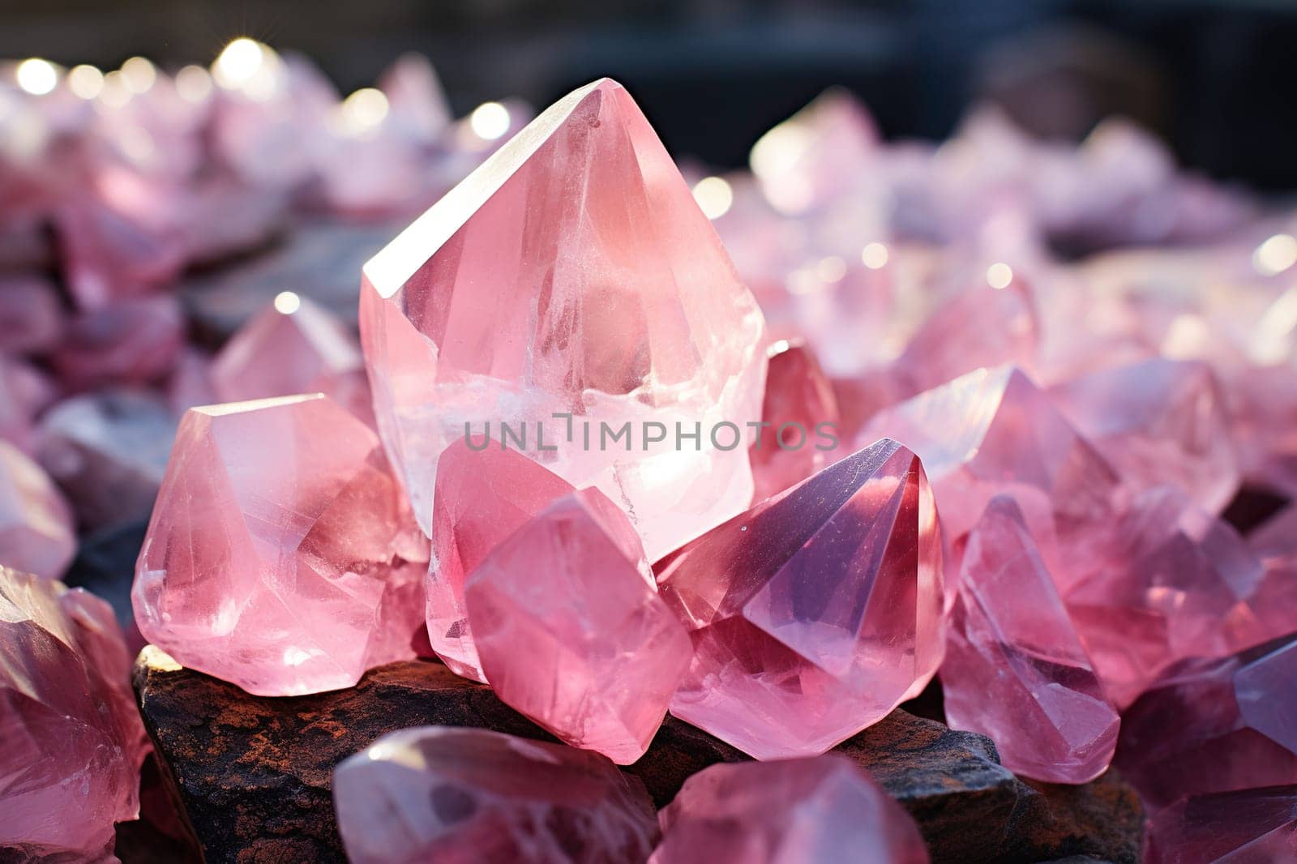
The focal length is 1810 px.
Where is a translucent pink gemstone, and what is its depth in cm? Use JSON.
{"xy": [571, 321], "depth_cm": 24.7}
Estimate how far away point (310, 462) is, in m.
0.264
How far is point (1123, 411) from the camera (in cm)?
33.0
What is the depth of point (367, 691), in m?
0.265
